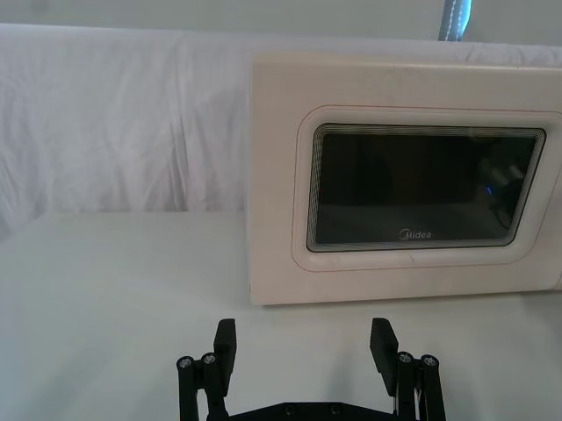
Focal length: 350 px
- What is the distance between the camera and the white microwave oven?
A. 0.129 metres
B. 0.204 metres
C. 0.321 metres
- C
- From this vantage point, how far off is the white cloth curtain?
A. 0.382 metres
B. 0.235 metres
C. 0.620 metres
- C
